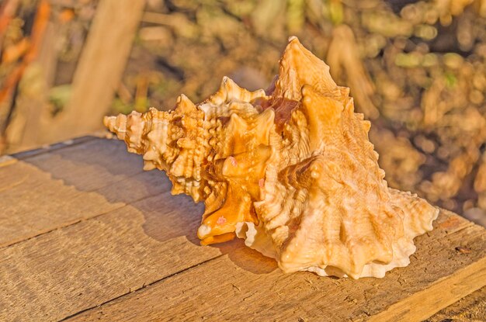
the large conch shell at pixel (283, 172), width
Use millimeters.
105 millimetres
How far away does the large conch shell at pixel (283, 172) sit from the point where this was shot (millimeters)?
507 millimetres
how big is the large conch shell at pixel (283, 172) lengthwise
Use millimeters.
180 millimetres
